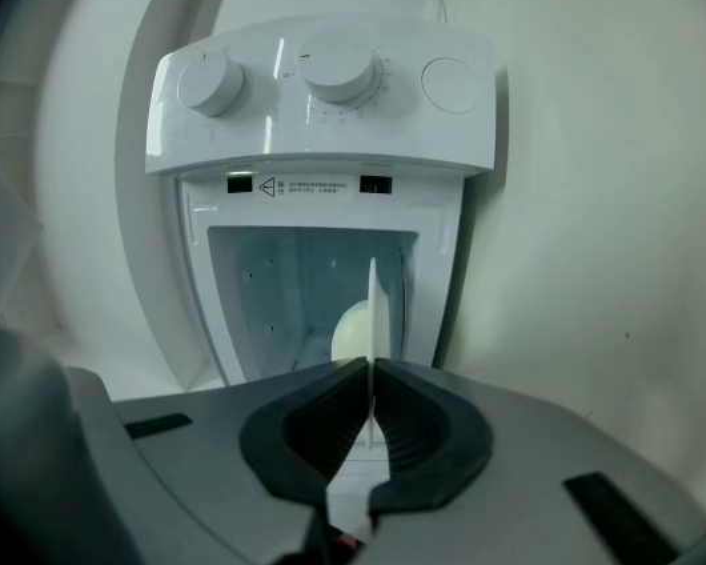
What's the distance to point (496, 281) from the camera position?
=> 11.9 centimeters
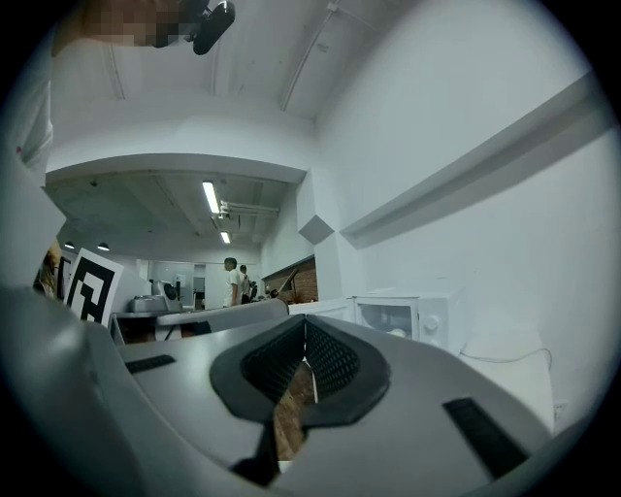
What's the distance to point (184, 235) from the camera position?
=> 520.5 centimeters
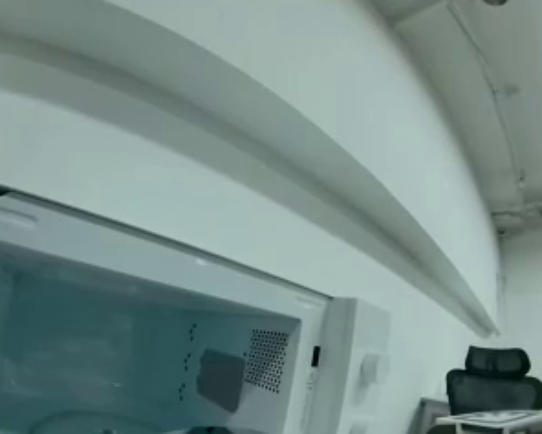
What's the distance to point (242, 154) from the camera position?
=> 75.8 centimeters
